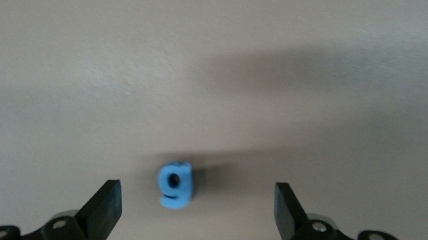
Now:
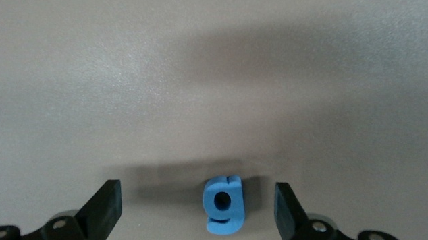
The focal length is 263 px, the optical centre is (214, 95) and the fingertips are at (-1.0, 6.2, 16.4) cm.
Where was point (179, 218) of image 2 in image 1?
[140, 193]
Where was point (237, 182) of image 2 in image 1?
[186, 166]
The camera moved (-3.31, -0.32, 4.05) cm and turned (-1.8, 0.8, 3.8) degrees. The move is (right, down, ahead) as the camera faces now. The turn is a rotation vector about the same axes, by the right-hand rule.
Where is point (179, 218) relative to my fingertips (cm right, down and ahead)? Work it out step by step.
Match in image 1: (140, 193)
Lens distortion: small
With the camera's turn undone = (140, 193) rotated by (1.8, -0.8, -3.8) degrees = (143, 189)
Disparity in x = 143 - 179 = -36 px
Pixels from centre = 143 - 214 = -71 px
Depth = (focal length * move right - pixels from centre * move ahead) / disparity = (263 * (-3.31) - (-71) * 4.05) / (-36) = (-870.53 - (-287.55)) / (-36) = -582.98 / (-36) = 16.2 cm
Right of the camera = (x - centre x) * depth / focal length = (179 - 214) * 16.2 / 263 = -2.2 cm
Down from the camera = (y - centre y) * depth / focal length = (218 - 95) * 16.2 / 263 = 7.6 cm
From the fingertips = (right, down, depth) - fingertips = (-2.2, 7.6, 16.2) - (-1.0, 6.2, 16.4) = (-1.2, 1.4, -0.2) cm
Would closing now pinch that exact spot? maybe
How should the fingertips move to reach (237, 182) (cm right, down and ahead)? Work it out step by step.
Match in image 1: (186, 166)
Lens distortion: small
With the camera's turn undone = (186, 166) rotated by (1.8, -0.8, -3.8) degrees = (187, 159)
Disparity in x = 187 - 237 = -50 px
Pixels from centre = 187 - 214 = -27 px
Depth = (focal length * move right - pixels from centre * move ahead) / disparity = (263 * (-3.31) - (-27) * 4.05) / (-50) = (-870.53 - (-109.35)) / (-50) = -761.18 / (-50) = 15.2 cm
Right of the camera = (x - centre x) * depth / focal length = (237 - 214) * 15.2 / 263 = 1.3 cm
Down from the camera = (y - centre y) * depth / focal length = (182 - 95) * 15.2 / 263 = 5.0 cm
From the fingertips = (right, down, depth) - fingertips = (1.3, 5.0, 15.2) - (-1.0, 6.2, 16.4) = (2.3, -1.2, -1.2) cm
Would closing now pinch that exact spot? maybe
